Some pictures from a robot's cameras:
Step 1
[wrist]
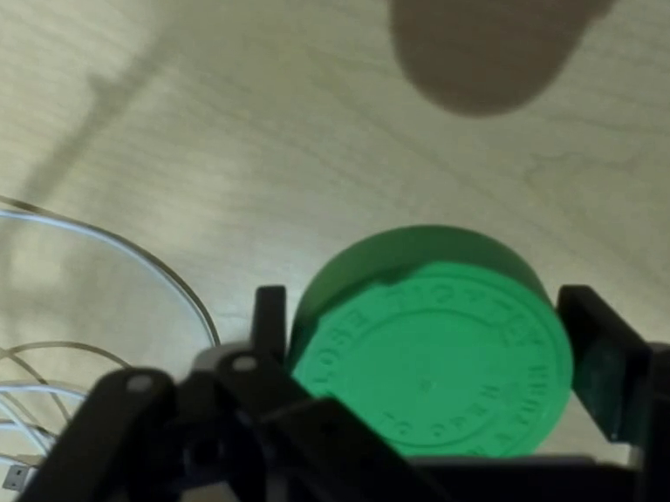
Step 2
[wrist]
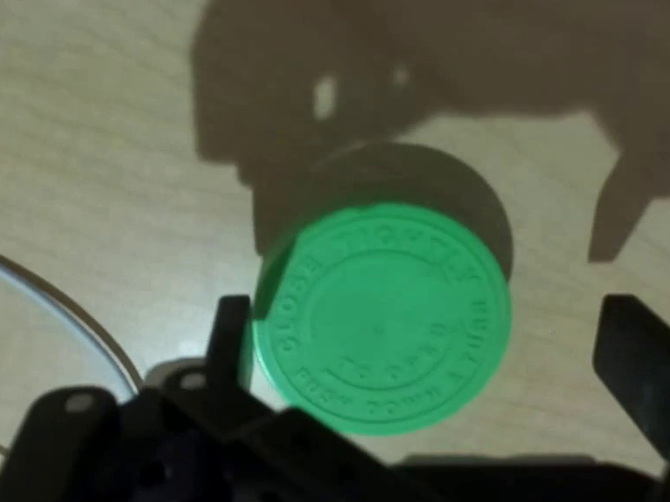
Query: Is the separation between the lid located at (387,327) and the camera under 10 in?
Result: yes
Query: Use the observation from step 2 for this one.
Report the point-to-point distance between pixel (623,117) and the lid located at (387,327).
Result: 3.3 in
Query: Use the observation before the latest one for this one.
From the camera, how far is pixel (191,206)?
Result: 11.2 in
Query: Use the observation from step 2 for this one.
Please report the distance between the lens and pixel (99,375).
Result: 7.6 in
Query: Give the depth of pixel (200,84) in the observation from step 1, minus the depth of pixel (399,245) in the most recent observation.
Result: 4.4 in
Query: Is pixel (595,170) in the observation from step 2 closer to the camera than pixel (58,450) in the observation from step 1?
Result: no
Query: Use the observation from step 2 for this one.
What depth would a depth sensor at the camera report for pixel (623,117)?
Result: 6.7 in
